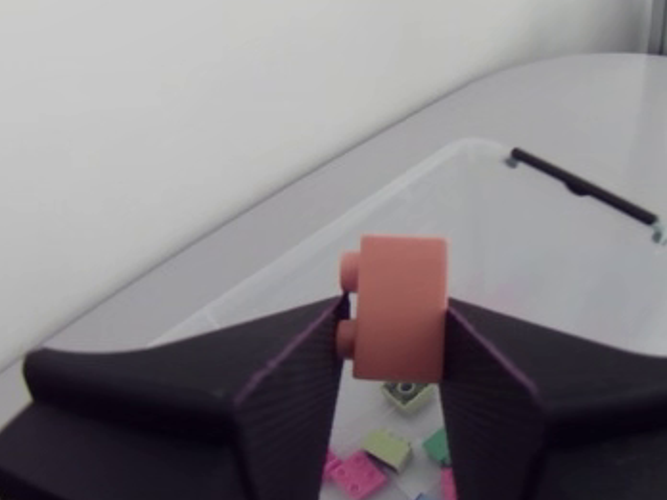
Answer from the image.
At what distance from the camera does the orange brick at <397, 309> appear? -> The orange brick at <397, 309> sits about 0.099 m away.
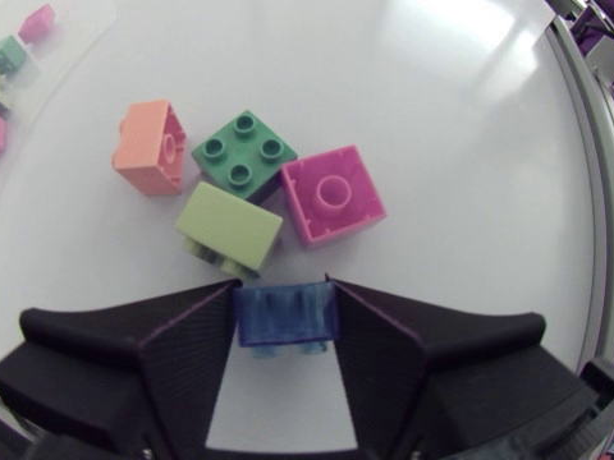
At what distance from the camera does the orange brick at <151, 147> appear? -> The orange brick at <151, 147> sits about 0.094 m away.
